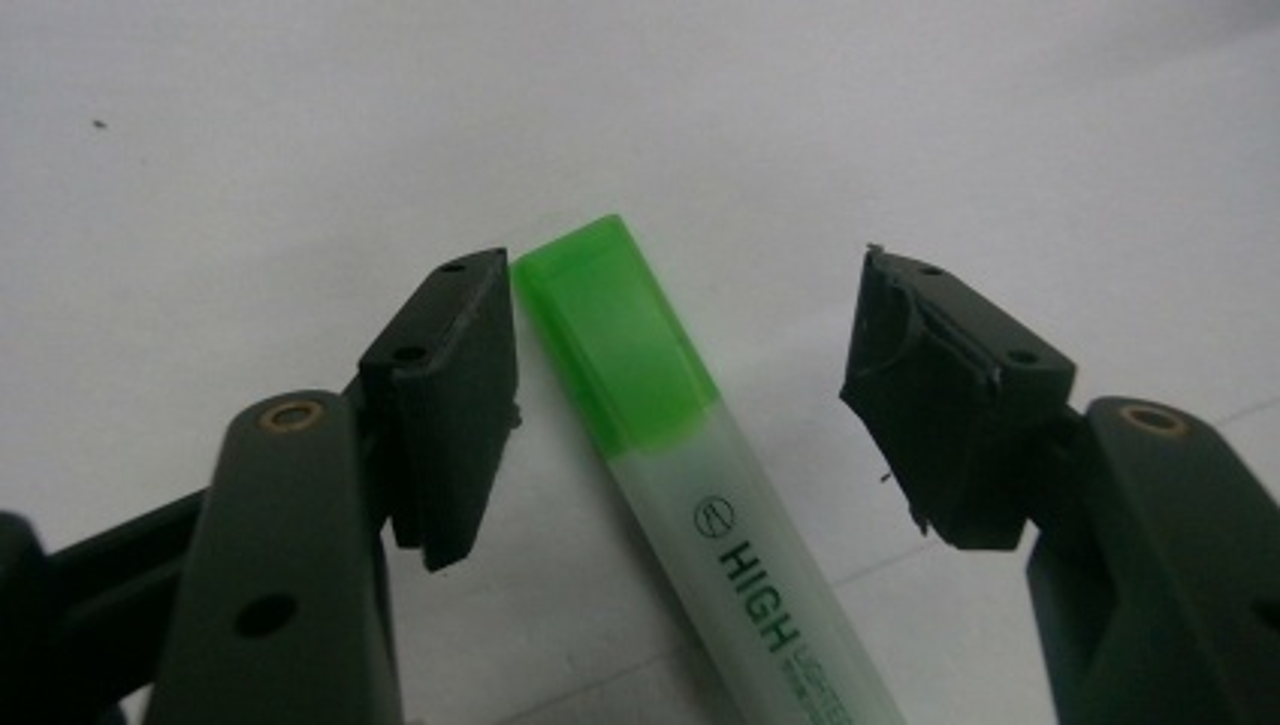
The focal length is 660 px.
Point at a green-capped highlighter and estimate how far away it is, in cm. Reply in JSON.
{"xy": [783, 644], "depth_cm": 11.1}
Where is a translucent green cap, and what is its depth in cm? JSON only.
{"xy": [623, 354], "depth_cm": 11.3}
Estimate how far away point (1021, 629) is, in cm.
13.1
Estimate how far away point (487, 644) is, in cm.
11.7
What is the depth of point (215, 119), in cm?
12.3
